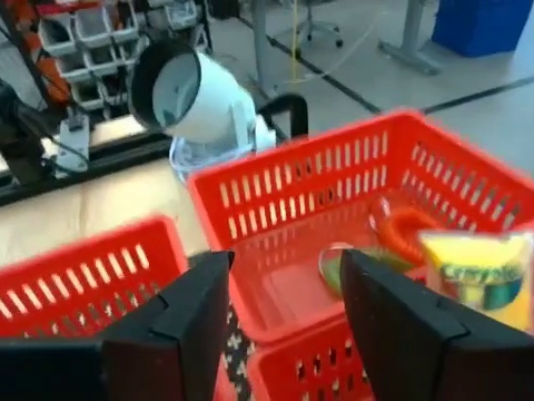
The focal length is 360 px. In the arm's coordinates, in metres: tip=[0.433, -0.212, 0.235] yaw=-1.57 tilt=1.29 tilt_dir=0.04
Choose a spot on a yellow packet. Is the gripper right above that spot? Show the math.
Yellow packet: at (475, 277)
Going straight down, the gripper lands at: (288, 328)
Offset right in the picture ≈ 0.057 m
Offset up in the picture ≈ -0.003 m
Picture right, in the arm's axes = (cos(yaw), sin(yaw)) = (cos(-1.57), sin(-1.57)) = (0.001, -1.000)
Picture up, in the arm's axes = (-sin(yaw), cos(yaw)) = (1.000, 0.001)
Move = offset right · picture right + offset up · picture up = 0.057 · (0.001, -1.000) + (-0.003) · (1.000, 0.001) = (-0.003, -0.057) m
New position = tip + move = (0.433, -0.212) + (-0.003, -0.057) = (0.430, -0.269) m
Distance to move = √((-0.003)² + (-0.057)²) = 0.057 m
Lined up (within 0.02 m)? 0.057 ≥ 0.02, so no
